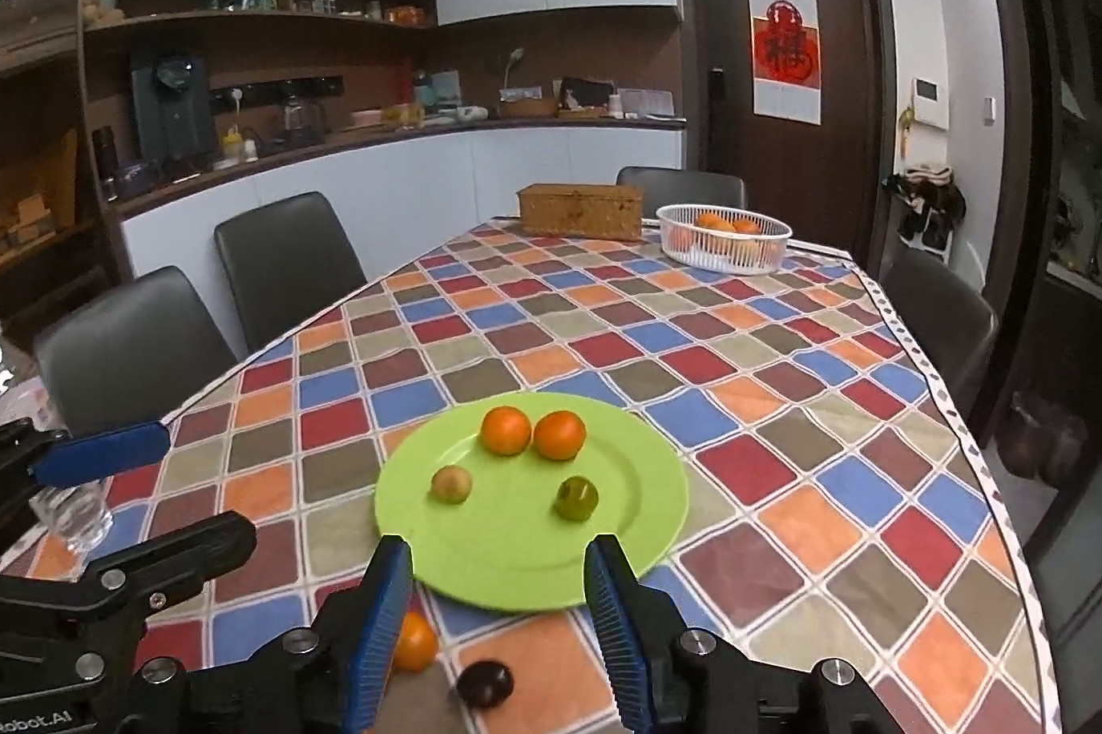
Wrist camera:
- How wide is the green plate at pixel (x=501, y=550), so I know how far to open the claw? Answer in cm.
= 21.6
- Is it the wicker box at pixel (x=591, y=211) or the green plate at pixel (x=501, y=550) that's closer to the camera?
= green plate
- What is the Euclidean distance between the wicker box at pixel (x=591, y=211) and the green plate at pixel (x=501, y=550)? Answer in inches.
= 31.9
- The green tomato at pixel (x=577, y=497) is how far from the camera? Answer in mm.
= 318
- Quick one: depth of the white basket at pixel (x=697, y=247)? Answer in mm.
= 792
